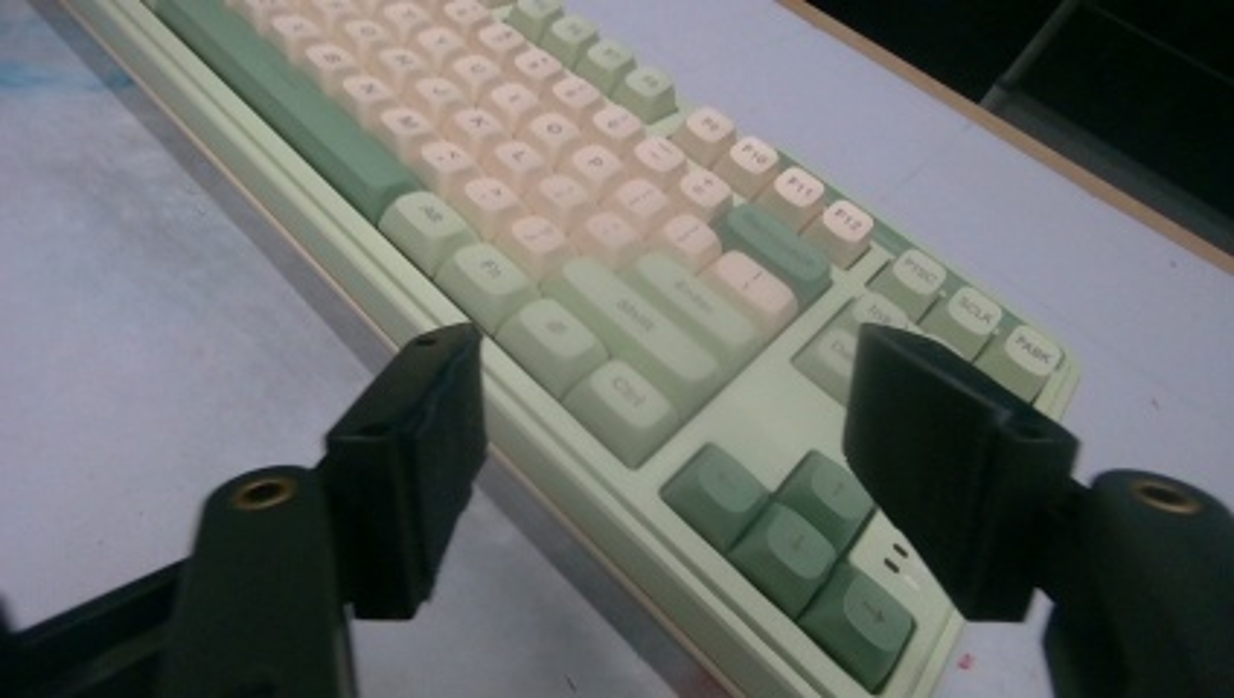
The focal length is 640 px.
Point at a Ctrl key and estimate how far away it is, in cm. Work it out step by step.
Location: (618, 405)
Opposite edges: (590, 376), (658, 444)
Apparent span = √((658 - 590)² + (444 - 376)²) = 96 px
Actual span ≈ 2.2 cm
Depth = focal length × actual span / apparent span = 640 × 2.2 / 96 = 14.7 cm
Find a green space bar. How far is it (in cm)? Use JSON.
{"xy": [344, 152], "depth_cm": 17.2}
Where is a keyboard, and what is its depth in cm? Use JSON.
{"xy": [478, 155], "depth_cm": 18.9}
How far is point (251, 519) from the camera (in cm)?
6.3
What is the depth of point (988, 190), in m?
0.332
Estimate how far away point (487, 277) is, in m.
0.156
